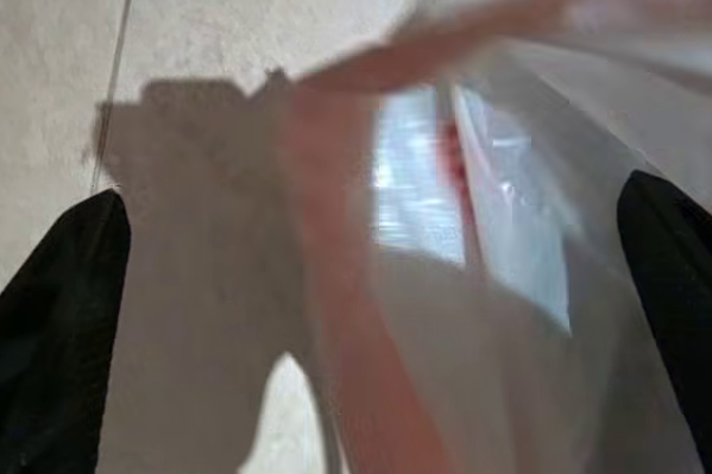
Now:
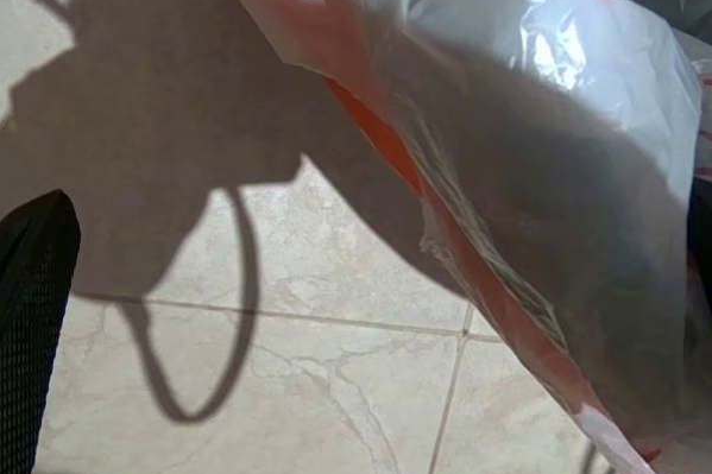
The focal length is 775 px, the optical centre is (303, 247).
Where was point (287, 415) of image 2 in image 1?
out of view
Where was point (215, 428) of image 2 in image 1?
out of view
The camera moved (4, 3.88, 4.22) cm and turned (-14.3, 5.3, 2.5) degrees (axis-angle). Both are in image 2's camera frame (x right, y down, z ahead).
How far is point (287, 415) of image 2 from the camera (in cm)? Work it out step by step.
In image 1: out of view, so can't triangulate
Estimated depth: about 42.4 cm
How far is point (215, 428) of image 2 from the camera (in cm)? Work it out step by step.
In image 1: out of view, so can't triangulate
Estimated depth: about 42.0 cm
